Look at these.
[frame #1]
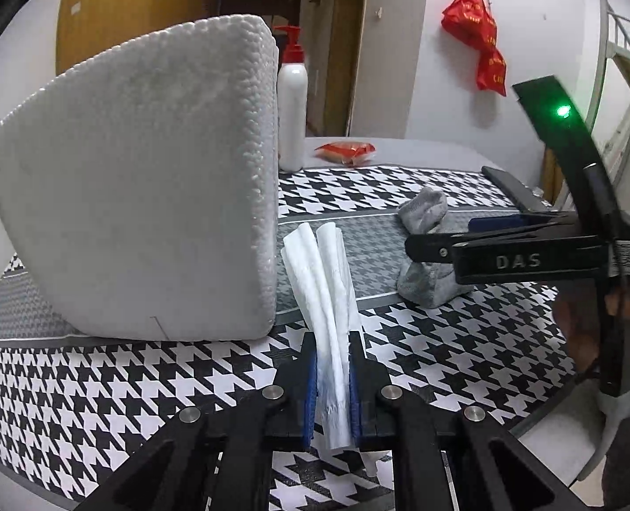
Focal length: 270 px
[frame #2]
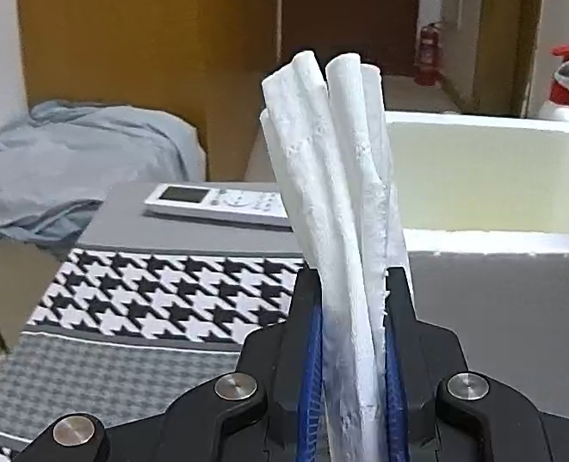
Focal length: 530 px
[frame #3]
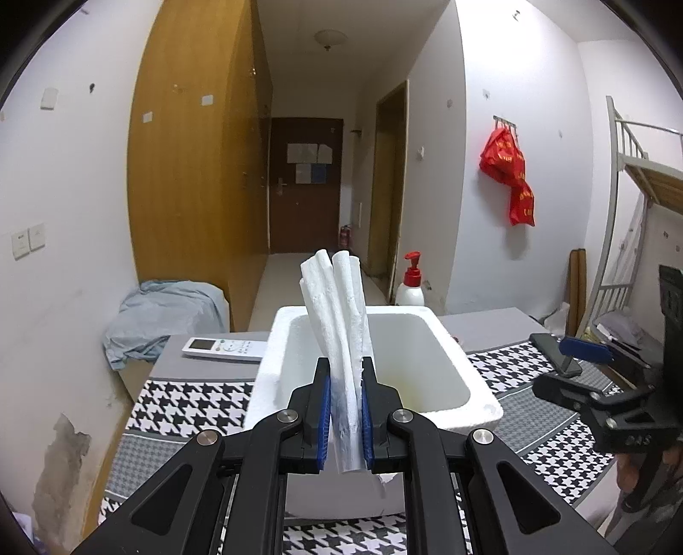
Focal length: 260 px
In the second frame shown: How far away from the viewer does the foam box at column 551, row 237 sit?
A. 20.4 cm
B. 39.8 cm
A

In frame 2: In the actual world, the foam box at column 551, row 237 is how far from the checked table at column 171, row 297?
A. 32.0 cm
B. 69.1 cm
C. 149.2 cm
A

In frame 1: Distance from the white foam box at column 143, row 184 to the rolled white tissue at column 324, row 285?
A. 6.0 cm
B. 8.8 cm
B

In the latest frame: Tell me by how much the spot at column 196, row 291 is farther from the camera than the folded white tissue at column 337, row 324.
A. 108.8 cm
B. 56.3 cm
A

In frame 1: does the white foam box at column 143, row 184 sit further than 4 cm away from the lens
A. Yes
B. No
A

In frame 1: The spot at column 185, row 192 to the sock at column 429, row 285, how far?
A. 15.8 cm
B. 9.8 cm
A

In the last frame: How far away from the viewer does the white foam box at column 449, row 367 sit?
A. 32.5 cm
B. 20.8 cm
B

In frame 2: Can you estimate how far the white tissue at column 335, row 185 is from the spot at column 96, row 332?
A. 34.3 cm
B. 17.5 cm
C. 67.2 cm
A

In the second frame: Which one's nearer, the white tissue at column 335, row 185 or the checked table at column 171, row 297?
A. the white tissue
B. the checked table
A

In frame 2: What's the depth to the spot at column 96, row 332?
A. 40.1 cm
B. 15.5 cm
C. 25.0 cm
A

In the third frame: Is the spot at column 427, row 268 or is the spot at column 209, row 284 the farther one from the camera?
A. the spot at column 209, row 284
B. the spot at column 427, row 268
B

